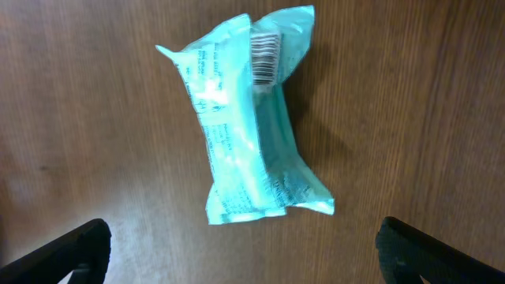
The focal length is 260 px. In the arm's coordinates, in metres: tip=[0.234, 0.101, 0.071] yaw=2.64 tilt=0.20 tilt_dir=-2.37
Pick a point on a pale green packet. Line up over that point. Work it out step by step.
Pale green packet: pixel (265, 181)
Spot straight below the gripper: (246, 188)
Gap right in the picture: about 0.010 m
Gap up in the picture: about 0.004 m
Picture right, in the arm's axes = (cos(yaw), sin(yaw)) = (cos(2.64), sin(2.64)) = (-0.877, 0.481)
Picture up, in the arm's axes = (-sin(yaw), cos(yaw)) = (-0.481, -0.877)
Move = gap right * picture right + gap up * picture up = 0.010 * (-0.877, 0.481) + 0.004 * (-0.481, -0.877) = (-0.011, 0.001) m
New position = tip + move = (0.234, 0.101) + (-0.011, 0.001) = (0.223, 0.102) m
Length of the move = sqrt((-0.011)^2 + 0.001^2) = 0.011 m
Already lined up (within 0.02 m)? 0.011 < 0.02, so yes
